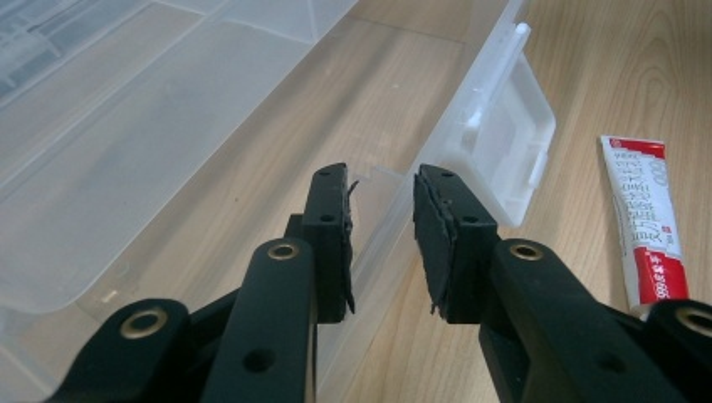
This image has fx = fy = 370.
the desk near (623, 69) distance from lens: 10.7 inches
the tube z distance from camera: 7.3 inches
